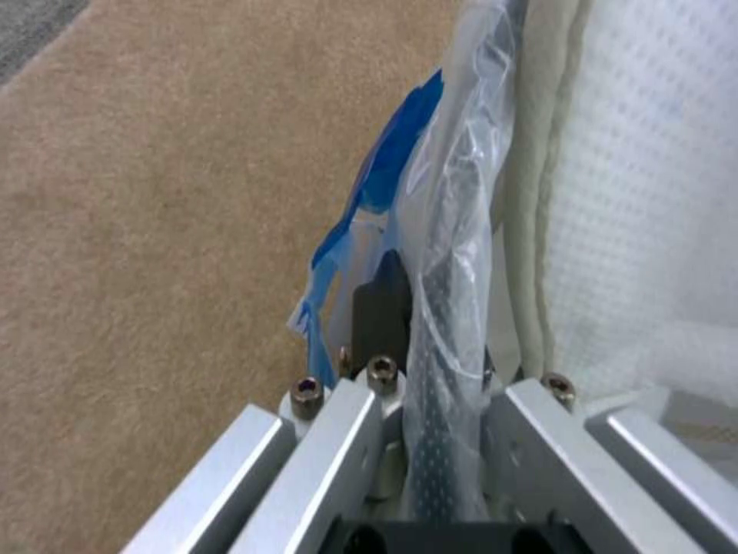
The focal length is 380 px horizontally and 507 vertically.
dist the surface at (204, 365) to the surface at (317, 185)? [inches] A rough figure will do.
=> Around 7 inches
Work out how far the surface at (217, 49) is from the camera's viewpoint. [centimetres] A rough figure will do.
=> Around 44 centimetres
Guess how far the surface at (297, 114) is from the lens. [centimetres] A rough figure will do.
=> Around 45 centimetres
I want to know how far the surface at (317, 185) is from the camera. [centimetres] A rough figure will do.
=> Around 43 centimetres
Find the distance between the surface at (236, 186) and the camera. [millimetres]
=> Around 402 millimetres
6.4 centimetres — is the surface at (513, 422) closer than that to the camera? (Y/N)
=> N
